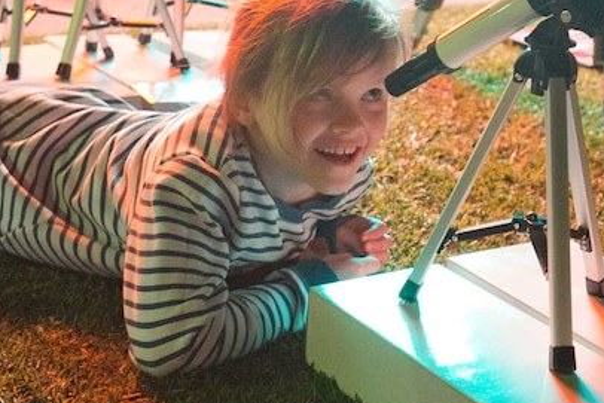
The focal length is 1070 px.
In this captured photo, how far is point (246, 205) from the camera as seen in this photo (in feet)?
4.14

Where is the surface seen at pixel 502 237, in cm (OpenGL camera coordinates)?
(31, -6, -171)

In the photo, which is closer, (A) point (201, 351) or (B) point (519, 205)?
(A) point (201, 351)

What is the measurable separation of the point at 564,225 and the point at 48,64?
1545 mm

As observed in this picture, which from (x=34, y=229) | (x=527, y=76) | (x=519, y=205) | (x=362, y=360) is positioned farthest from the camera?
(x=519, y=205)

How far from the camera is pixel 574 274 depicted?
1.32 m

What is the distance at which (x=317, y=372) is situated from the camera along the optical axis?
1275 millimetres

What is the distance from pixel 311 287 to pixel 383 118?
0.22 m

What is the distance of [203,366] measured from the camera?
4.15 feet

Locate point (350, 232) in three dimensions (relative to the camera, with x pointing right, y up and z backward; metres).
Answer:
(0.07, -0.04, -1.46)

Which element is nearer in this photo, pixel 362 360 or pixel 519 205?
pixel 362 360

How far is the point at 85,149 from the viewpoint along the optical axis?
148 cm

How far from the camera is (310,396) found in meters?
1.22

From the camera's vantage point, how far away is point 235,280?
4.79 ft

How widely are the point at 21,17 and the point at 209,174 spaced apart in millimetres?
1085

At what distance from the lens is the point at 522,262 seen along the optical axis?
135cm

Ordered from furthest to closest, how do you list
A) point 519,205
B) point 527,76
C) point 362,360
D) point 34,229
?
point 519,205 > point 34,229 > point 362,360 > point 527,76

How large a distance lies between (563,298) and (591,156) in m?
1.15

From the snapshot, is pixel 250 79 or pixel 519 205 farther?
pixel 519 205

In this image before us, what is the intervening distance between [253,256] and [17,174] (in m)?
0.39

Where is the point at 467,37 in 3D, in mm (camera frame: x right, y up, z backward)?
(160, 158, -1045)

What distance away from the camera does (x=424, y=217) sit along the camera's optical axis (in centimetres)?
179

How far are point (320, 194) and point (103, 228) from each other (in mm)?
296
